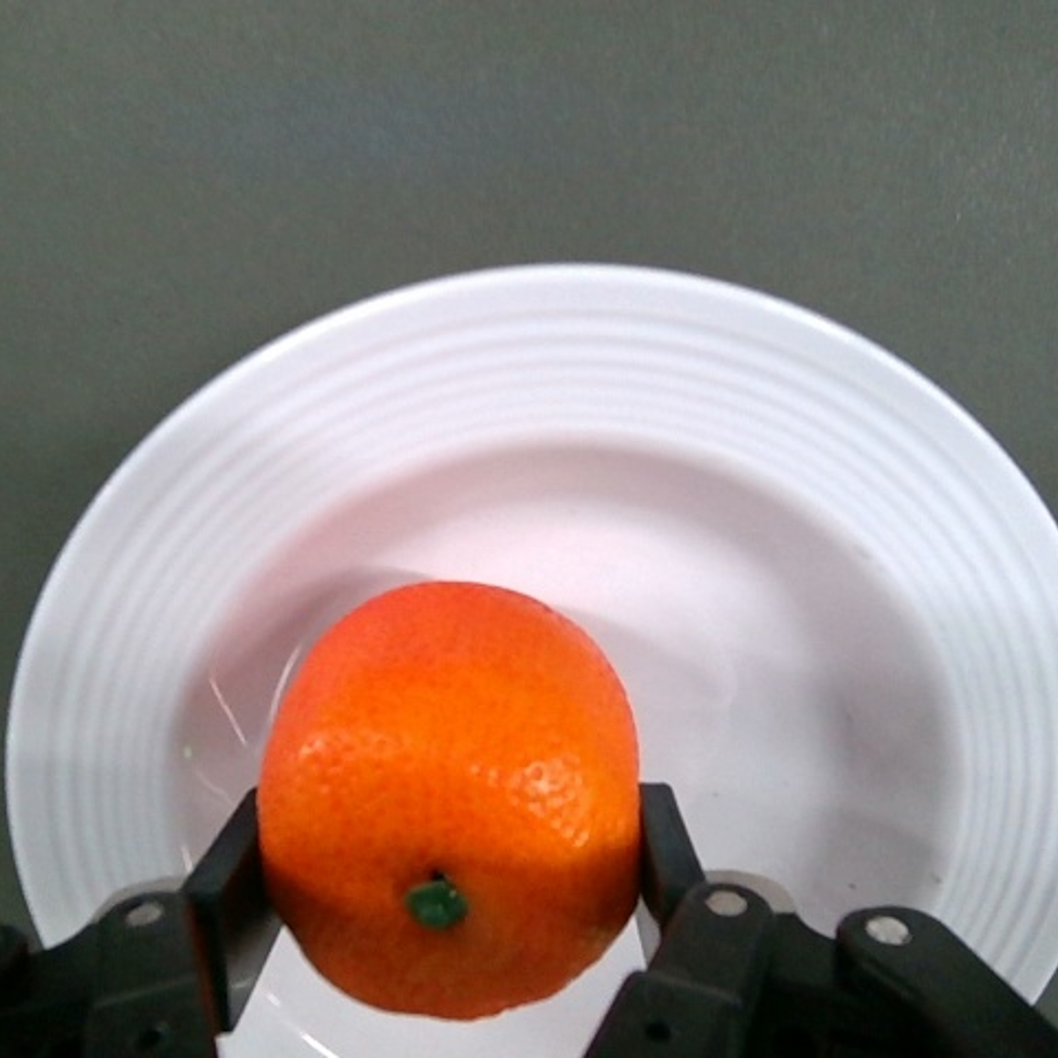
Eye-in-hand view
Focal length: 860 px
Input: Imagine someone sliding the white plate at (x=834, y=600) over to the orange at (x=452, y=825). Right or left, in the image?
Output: left
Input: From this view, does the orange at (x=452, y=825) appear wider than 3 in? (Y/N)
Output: N
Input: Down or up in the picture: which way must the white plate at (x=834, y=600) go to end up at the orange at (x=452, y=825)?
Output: down
